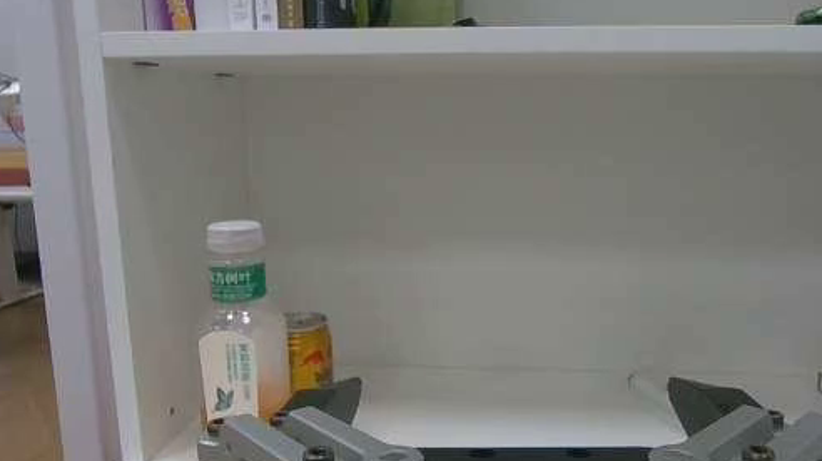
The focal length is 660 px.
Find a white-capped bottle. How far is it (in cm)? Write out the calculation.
Pixel: (243, 329)
Edges: (202, 322), (282, 317)
Apparent size = sqrt((282 - 202)^2 + (322 - 317)^2) = 80 px
True size: about 5.8 cm
Depth = focal length * true size / apparent size = 660 * 5.8 / 80 = 47.9 cm
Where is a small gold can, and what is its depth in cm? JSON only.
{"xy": [309, 351], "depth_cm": 61.4}
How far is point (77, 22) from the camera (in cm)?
47.7
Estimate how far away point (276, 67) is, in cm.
58.5
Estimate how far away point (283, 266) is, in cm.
74.9
